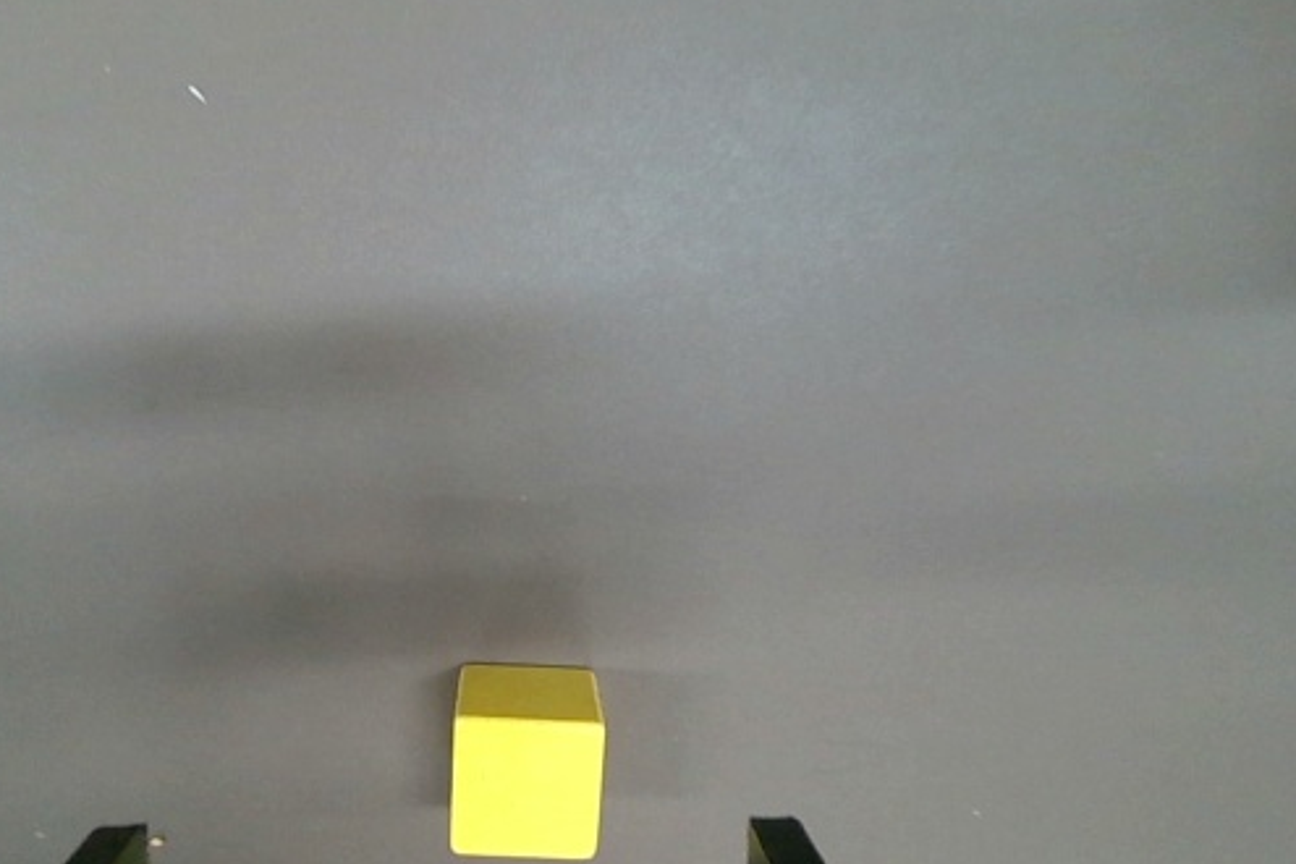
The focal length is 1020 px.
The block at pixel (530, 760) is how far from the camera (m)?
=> approx. 0.324 m
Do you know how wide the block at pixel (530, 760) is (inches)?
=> approx. 1.9 in
